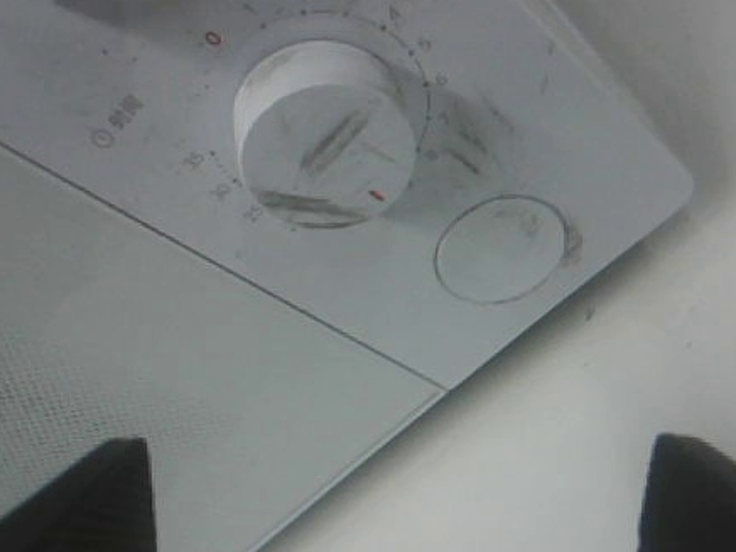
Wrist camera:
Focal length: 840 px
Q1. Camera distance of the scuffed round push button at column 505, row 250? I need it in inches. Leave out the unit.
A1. 8.5

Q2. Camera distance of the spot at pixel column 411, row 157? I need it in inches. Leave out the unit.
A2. 6.8

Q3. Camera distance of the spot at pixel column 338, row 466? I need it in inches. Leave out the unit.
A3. 10.3

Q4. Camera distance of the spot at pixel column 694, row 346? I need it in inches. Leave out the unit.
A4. 8.5

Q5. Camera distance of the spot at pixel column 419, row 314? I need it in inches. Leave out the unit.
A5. 8.9

